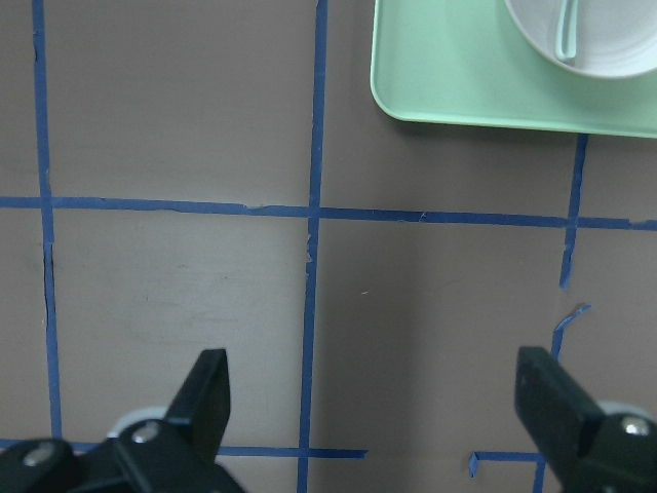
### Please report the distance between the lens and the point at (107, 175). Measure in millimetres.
428 millimetres

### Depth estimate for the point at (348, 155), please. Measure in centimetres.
43 centimetres

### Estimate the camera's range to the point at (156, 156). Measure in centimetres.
43 centimetres

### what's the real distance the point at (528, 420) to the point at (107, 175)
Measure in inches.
16 inches

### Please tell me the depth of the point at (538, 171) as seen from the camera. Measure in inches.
17 inches

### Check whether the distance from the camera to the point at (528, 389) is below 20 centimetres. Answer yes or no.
yes

